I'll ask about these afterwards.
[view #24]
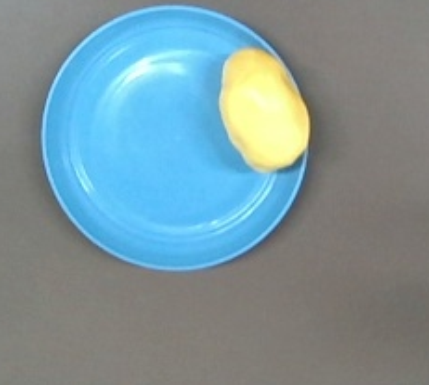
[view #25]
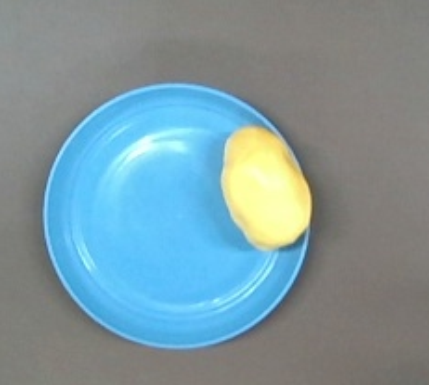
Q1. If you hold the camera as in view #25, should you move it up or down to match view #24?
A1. down

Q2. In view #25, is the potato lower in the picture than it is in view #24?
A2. yes

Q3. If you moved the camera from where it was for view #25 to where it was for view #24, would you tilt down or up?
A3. down

